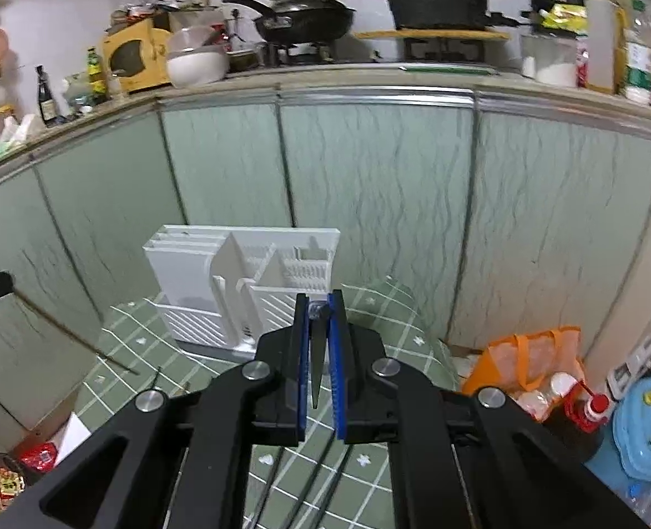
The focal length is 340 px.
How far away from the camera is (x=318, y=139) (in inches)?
33.20

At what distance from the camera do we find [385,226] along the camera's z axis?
910 millimetres

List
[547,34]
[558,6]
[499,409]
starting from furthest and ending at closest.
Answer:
[558,6], [547,34], [499,409]

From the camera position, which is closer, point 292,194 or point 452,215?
point 452,215

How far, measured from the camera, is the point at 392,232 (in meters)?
0.911

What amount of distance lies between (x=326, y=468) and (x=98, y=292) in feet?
3.202

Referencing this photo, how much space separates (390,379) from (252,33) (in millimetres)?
1734

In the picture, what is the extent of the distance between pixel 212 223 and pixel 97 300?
1.684ft

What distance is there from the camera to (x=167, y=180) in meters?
1.187

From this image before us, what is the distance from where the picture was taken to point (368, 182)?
2.806 feet

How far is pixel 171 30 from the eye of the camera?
3.417 feet

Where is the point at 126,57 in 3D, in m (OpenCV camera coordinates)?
(-0.906, -0.910, 1.134)

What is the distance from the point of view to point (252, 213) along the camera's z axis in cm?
108.7

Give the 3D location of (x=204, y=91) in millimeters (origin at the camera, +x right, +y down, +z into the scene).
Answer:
(-371, -521, 894)

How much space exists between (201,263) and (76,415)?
1.215ft

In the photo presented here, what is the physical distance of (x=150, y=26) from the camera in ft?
3.346

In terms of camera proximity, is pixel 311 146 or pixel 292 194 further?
pixel 292 194
